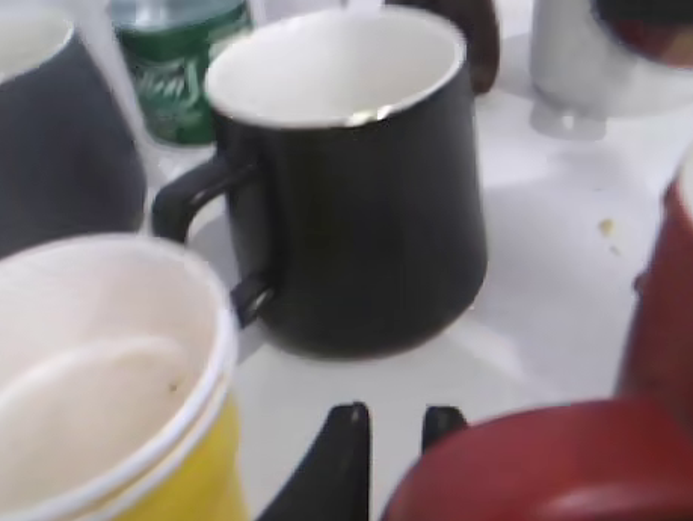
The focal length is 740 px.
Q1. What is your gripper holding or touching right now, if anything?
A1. My gripper doesn't appear to be holding anything.

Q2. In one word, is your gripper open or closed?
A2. Open

Q3. Distance from camera to the spot at (x=372, y=313): does it exceed 100 mm?
A3. Yes

Q4. Is it more than 100 mm from the camera to the spot at (x=574, y=518)?
A4. No

Q5. In this picture, how far from the camera is the handle seen at (x=544, y=484)?
A5. I'd say 68 mm.

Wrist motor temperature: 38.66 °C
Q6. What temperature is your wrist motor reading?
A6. My wrist motor temperature reads 38.66 °C.

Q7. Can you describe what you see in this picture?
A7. Several cups and mugs, including a black mug with a white inside and a yellow cup with a white interior, stand on a white surface with a green can behind them and red objects on the right.

